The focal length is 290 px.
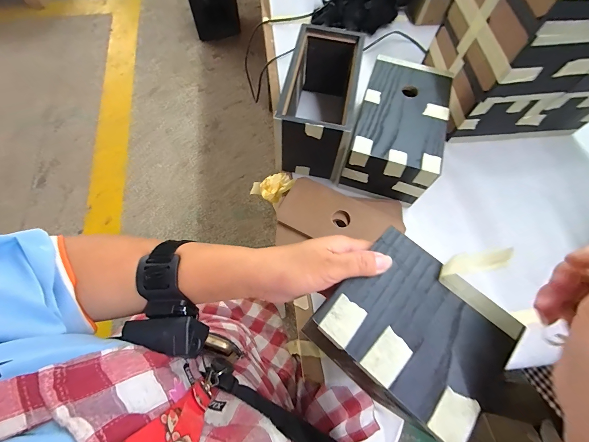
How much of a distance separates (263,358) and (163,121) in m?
1.383

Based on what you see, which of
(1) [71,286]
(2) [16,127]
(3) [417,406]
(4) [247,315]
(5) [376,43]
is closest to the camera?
(3) [417,406]

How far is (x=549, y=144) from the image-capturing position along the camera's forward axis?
0.562 m

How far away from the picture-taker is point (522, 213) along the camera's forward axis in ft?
1.650

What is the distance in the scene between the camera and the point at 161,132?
143.7 centimetres

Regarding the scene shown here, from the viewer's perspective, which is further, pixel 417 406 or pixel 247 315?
pixel 247 315

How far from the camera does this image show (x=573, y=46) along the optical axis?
379 mm

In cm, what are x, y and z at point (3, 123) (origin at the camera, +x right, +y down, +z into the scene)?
(-160.4, -53.8, 157.7)

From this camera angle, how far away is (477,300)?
0.775 ft

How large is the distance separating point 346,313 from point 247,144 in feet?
4.220

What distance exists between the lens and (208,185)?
1328 millimetres

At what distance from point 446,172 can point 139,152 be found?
4.449 feet

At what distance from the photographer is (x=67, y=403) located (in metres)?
0.162

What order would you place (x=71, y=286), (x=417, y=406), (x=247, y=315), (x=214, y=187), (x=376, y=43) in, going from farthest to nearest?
1. (x=214, y=187)
2. (x=376, y=43)
3. (x=247, y=315)
4. (x=71, y=286)
5. (x=417, y=406)

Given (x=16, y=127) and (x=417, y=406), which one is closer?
(x=417, y=406)

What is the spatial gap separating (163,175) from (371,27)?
3.482 ft

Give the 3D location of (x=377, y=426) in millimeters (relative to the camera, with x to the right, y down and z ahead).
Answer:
(130, 320, 447)

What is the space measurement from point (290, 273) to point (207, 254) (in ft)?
0.245

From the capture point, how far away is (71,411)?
160 mm

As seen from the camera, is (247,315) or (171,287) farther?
(247,315)

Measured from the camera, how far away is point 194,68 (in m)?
1.596

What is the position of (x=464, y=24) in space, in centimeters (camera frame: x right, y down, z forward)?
(29.0, -33.5, 48.9)

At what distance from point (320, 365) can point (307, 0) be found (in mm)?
770
